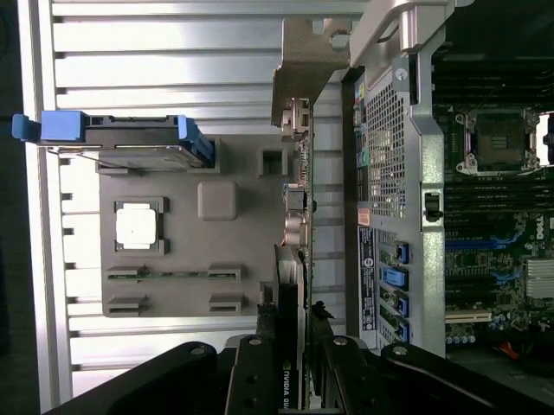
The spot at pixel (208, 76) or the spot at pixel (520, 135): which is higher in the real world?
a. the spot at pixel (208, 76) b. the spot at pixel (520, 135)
b
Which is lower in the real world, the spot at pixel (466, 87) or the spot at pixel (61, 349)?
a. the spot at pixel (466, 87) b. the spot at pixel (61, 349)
b
